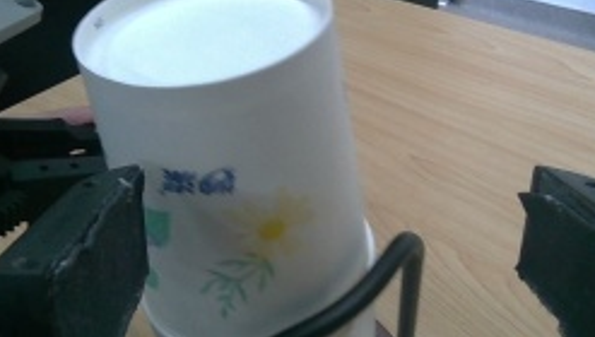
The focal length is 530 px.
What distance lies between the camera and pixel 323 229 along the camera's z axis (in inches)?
4.74

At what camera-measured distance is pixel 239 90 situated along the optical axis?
0.092 metres

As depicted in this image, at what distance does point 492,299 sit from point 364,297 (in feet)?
0.559

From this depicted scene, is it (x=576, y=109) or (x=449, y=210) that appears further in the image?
(x=576, y=109)

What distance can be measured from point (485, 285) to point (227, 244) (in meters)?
0.210

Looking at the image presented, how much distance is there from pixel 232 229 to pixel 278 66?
0.120ft

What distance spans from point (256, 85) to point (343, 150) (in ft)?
0.107

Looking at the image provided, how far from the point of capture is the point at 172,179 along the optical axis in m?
0.104

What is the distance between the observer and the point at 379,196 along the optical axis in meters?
0.340

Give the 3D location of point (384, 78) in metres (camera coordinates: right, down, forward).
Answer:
(0.074, -0.077, 0.448)

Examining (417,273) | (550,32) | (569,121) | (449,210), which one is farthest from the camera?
(550,32)

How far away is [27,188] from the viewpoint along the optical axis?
17.1 cm

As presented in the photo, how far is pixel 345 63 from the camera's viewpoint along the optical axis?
474 millimetres

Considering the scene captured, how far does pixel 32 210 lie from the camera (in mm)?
173

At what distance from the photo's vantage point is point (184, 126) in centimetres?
9.5

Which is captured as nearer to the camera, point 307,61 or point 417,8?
point 307,61

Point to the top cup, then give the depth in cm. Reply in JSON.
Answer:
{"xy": [230, 140], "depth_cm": 9.8}

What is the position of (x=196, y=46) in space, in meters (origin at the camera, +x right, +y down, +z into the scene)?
(-0.021, -0.025, 0.109)
